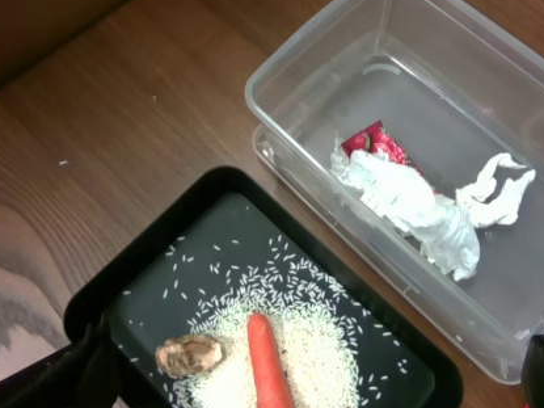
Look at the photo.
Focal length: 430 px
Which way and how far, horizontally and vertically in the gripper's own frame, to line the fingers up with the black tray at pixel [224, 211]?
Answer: 8.8 centimeters left, 10.4 centimeters down
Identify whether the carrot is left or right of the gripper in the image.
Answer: Left
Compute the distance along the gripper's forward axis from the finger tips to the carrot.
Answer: ~15.5 centimeters
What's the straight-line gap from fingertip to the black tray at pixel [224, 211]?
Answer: ~31.0 centimeters
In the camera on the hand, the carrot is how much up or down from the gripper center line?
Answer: 19.9 centimeters down
